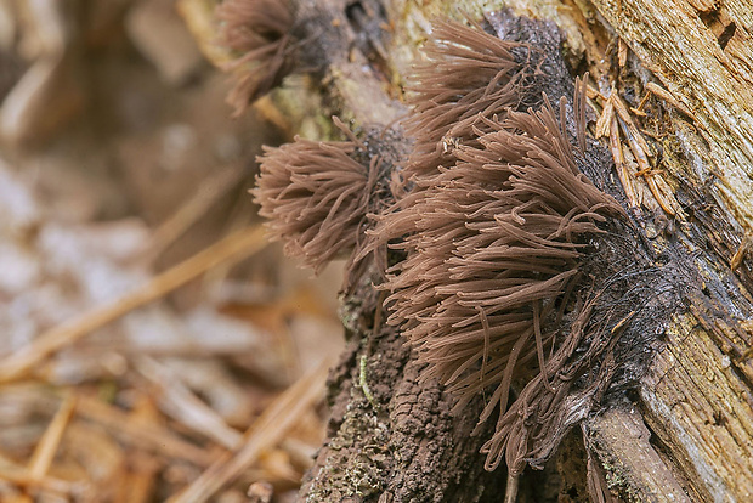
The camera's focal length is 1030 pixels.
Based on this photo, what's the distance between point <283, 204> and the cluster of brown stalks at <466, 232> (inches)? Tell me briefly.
I get 1.0 in.

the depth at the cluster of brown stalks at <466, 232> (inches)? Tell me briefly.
Depth: 3.8 in.

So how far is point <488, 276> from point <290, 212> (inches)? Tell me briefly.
Looks like 1.0 in.

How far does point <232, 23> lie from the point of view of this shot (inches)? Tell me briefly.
Looks like 5.3 in.

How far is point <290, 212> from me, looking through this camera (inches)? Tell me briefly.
4.4 in from the camera.

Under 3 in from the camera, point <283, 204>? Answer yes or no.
no

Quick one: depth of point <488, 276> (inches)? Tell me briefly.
Close to 3.7 in.

